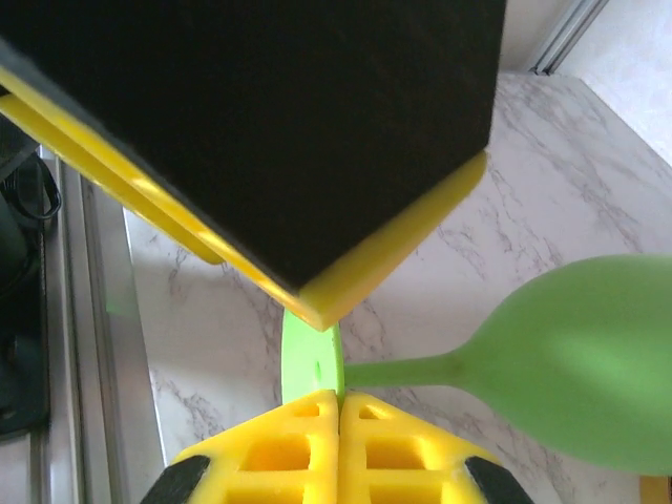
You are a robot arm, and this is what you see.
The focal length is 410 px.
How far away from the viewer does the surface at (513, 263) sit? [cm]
approximately 37.8 cm
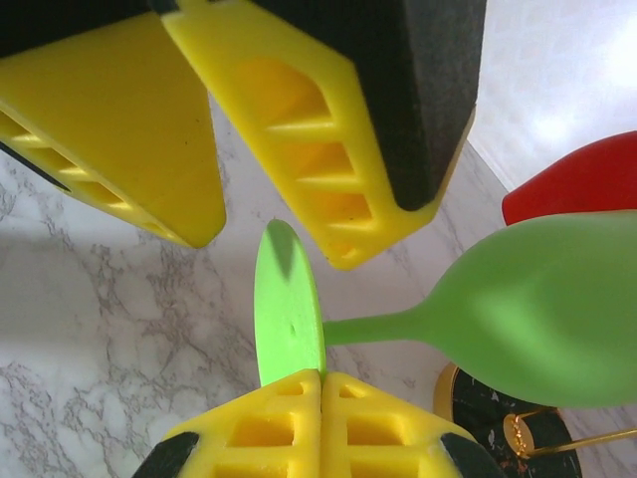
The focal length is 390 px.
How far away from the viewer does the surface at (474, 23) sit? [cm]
approximately 5.7 cm
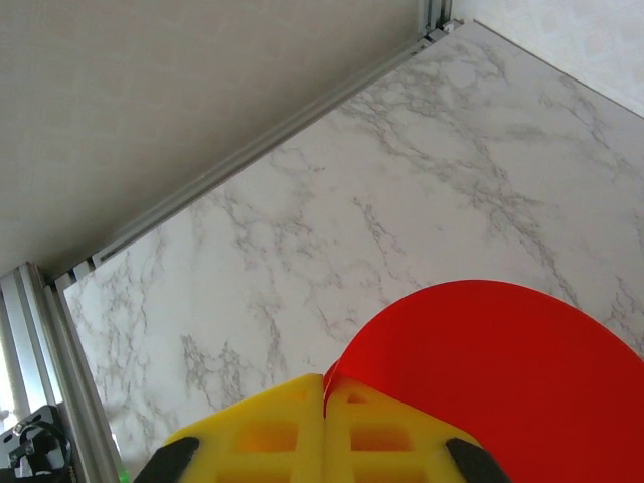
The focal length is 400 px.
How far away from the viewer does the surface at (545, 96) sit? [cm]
approximately 51.1 cm
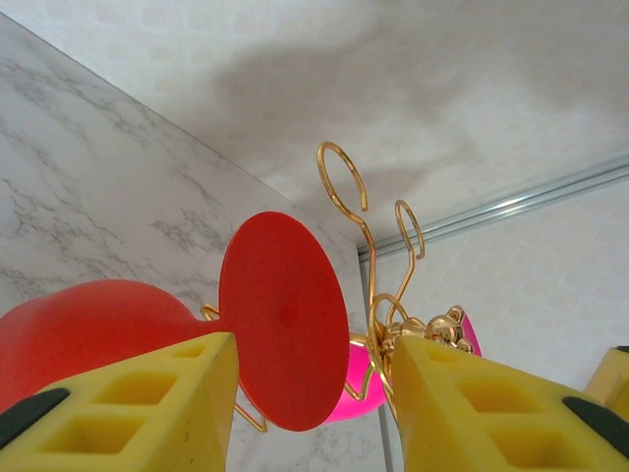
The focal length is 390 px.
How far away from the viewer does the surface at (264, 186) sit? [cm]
approximately 70.4 cm
